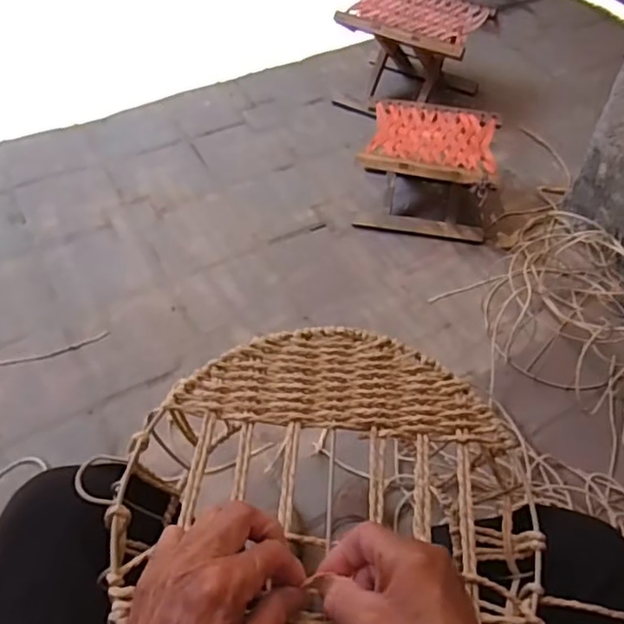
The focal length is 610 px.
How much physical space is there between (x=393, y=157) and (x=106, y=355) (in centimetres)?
66.4

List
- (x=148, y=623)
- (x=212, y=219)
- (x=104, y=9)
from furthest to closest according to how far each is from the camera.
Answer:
1. (x=104, y=9)
2. (x=212, y=219)
3. (x=148, y=623)

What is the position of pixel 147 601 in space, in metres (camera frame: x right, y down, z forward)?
(-0.089, 0.158, 0.335)

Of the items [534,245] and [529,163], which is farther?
[529,163]

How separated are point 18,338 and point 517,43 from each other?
172.3 cm

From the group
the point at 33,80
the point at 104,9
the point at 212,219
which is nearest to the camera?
the point at 212,219

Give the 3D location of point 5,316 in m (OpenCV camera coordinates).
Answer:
(-0.574, 0.010, 1.179)

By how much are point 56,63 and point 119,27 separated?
26.8 centimetres

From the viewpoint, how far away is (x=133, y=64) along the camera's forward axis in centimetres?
205.3

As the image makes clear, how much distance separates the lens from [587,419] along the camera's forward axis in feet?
3.360

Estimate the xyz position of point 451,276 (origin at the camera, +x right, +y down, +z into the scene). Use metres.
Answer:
(0.292, -0.074, 1.249)

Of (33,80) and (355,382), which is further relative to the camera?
(33,80)

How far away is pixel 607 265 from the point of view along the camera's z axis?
4.255ft

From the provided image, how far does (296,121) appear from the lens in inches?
62.69

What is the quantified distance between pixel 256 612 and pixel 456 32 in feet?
4.736

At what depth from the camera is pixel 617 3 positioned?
2.118 m

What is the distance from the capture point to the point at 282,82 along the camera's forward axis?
5.632ft

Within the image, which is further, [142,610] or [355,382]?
[355,382]

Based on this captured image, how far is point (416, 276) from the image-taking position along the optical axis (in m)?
1.249

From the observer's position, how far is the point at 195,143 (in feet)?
5.081

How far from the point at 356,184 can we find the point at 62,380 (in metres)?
0.778

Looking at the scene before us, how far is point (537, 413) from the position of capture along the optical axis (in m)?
1.054

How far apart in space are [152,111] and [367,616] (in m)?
1.553
